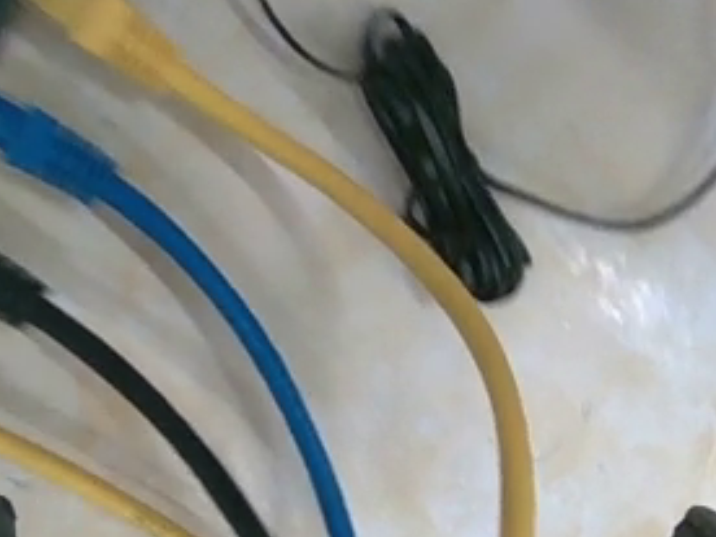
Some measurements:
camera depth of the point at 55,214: 250 mm
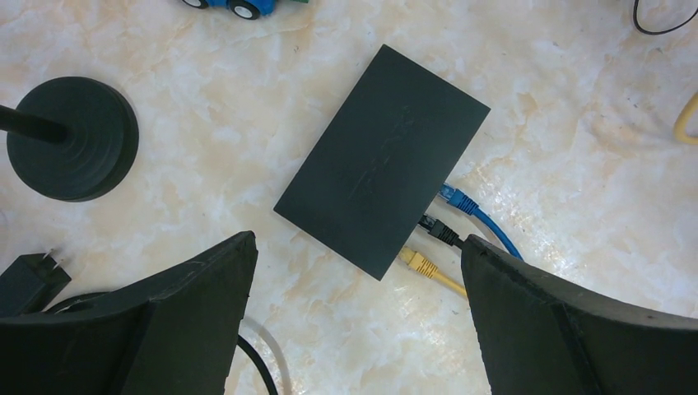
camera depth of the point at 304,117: 306 mm
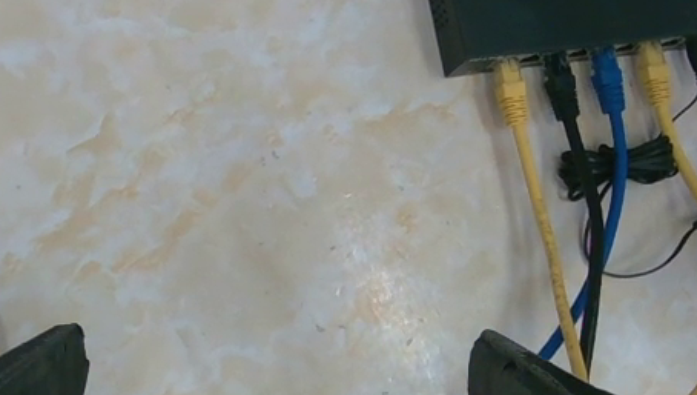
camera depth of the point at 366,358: 326 mm
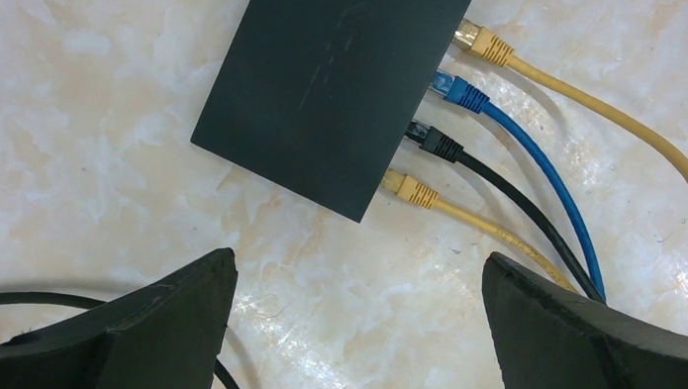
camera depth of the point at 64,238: 259 mm
